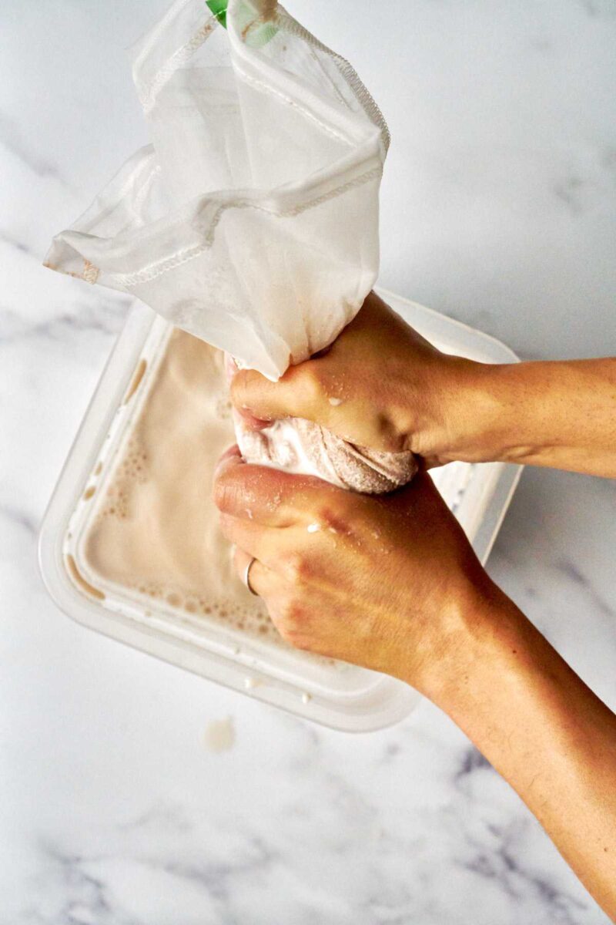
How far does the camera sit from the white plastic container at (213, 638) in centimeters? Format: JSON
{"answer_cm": 71.4}

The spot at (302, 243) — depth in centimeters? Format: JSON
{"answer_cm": 48.1}

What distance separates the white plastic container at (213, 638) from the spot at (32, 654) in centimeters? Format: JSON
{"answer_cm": 11.1}

